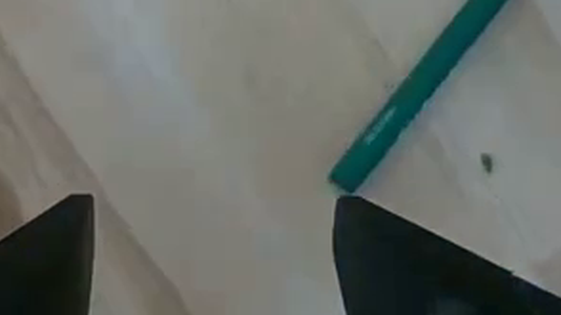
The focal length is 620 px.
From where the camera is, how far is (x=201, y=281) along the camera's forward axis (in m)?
0.17

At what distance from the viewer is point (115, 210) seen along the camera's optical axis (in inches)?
6.65

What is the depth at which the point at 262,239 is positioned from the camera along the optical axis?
0.17 m

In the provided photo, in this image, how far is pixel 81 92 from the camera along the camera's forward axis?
167mm

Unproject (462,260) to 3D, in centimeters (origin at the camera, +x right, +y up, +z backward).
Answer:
(2.3, -1.3, -8.6)

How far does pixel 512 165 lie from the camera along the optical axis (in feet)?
0.58

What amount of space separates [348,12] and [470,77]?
0.04m

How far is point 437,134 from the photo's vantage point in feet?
0.57

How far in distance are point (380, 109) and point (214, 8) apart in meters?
0.05

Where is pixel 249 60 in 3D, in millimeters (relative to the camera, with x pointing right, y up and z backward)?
(-9, 27, -171)

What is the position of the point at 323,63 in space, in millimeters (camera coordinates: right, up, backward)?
(11, 26, -172)

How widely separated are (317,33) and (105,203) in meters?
0.07

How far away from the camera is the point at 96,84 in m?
0.17

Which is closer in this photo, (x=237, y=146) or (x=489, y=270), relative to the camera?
(x=489, y=270)

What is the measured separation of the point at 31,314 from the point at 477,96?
0.456 feet

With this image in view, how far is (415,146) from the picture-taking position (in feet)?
0.57

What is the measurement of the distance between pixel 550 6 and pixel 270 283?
105 mm

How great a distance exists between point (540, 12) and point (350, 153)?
6.3 centimetres

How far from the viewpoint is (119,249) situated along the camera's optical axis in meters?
0.17

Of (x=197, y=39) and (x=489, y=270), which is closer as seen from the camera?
(x=489, y=270)
